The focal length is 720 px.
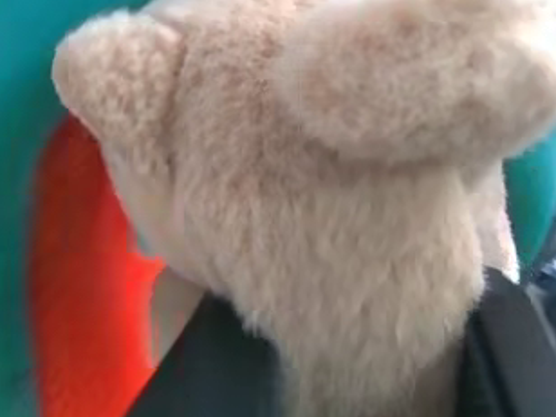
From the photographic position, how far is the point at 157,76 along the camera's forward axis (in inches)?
2.83

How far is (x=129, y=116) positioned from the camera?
0.235ft

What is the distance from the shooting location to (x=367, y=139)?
62mm

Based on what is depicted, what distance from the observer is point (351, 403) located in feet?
0.235

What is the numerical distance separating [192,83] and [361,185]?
20 mm

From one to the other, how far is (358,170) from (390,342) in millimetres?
18

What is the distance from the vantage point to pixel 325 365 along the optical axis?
0.070 metres

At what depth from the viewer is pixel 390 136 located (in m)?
0.061

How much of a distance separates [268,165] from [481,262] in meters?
0.024

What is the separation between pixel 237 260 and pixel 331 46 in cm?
2.2

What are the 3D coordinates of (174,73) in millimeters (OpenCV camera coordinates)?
(-10, -14, 72)

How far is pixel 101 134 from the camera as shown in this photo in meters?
0.074

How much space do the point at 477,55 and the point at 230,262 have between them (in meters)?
0.030

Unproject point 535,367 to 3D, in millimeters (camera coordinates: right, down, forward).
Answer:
(24, 15, 64)

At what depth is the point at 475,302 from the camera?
7.1 cm

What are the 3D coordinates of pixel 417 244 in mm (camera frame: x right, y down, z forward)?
(13, 3, 67)

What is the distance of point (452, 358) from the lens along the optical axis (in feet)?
0.232
